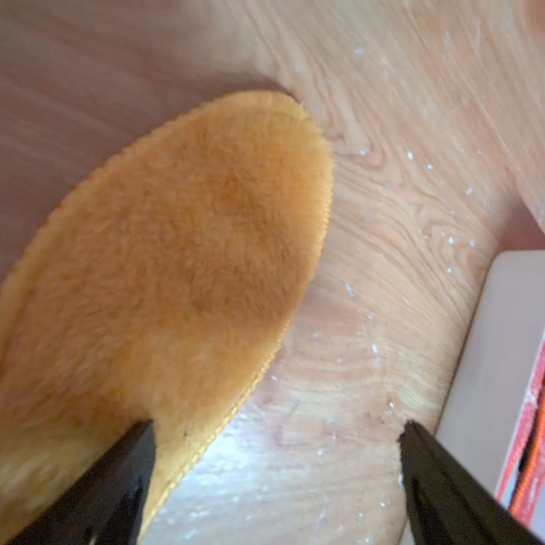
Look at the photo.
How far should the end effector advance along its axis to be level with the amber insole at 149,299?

Estimated 1.4 centimetres.

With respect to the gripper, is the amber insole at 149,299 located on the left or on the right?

Left, that's it.

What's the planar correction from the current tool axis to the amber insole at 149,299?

The gripper should go 3.7 centimetres to the left and 3.8 centimetres up.

